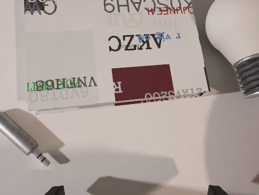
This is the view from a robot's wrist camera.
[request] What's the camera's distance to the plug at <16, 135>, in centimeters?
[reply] 14 cm.
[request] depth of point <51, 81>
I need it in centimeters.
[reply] 14 cm.
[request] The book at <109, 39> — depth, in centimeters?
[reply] 15 cm.
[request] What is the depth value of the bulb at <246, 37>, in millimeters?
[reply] 136 mm.
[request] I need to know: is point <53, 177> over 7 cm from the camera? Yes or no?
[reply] Yes.
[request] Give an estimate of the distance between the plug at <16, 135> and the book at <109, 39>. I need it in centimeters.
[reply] 9 cm.
